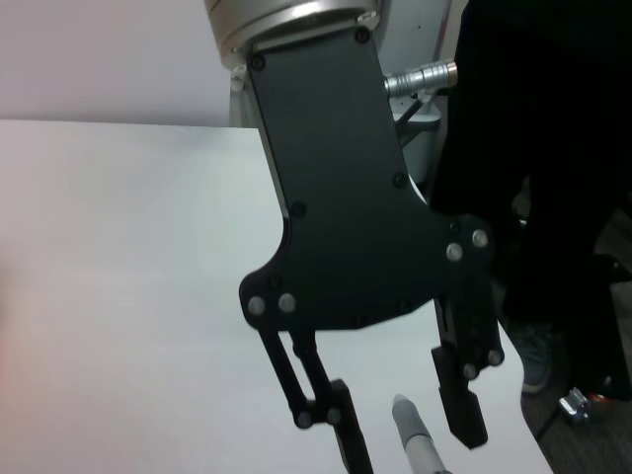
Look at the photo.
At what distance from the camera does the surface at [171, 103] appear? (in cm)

72.5 cm

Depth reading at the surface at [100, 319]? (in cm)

44.8 cm

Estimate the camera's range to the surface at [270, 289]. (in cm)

16.5 cm

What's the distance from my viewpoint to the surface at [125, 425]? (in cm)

37.7 cm

